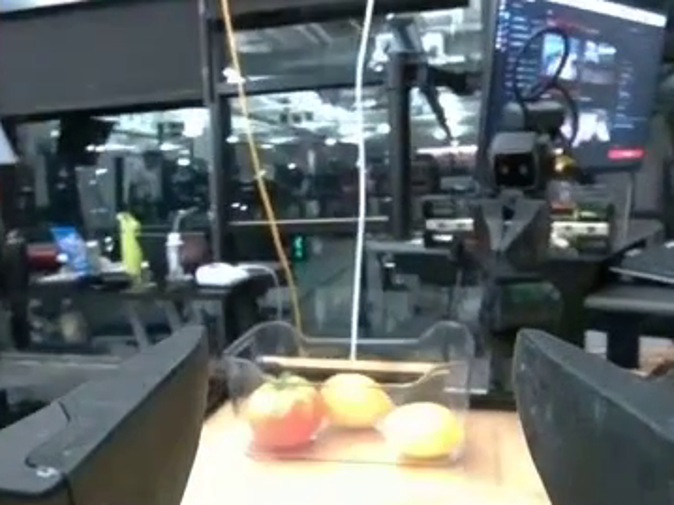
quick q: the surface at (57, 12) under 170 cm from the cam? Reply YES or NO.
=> NO
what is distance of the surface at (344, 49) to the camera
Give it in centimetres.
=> approx. 328.0 cm
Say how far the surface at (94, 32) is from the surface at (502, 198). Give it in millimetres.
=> approx. 3165 mm
